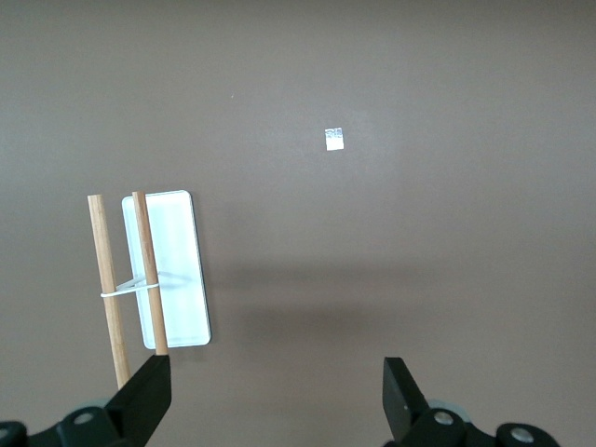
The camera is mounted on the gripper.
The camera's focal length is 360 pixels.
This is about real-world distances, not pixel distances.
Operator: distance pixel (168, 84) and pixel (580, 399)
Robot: 77 cm
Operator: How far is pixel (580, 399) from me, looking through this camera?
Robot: 53 cm
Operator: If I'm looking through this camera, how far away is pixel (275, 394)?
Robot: 56 cm
